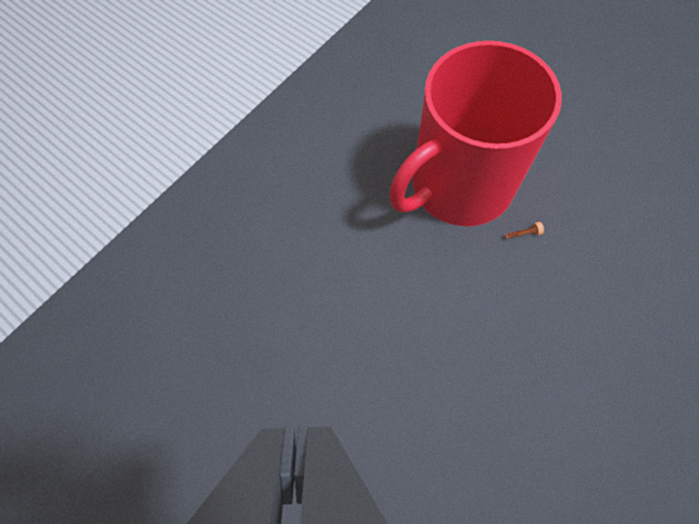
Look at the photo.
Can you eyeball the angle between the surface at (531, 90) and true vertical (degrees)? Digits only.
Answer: 0
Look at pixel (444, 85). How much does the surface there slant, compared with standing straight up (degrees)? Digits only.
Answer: 0
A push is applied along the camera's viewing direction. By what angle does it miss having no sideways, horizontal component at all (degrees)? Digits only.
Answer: 22
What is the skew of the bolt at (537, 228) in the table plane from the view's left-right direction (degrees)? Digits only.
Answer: 14
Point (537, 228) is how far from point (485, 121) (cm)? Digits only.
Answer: 9.4
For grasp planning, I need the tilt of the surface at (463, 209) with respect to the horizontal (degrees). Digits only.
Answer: 90
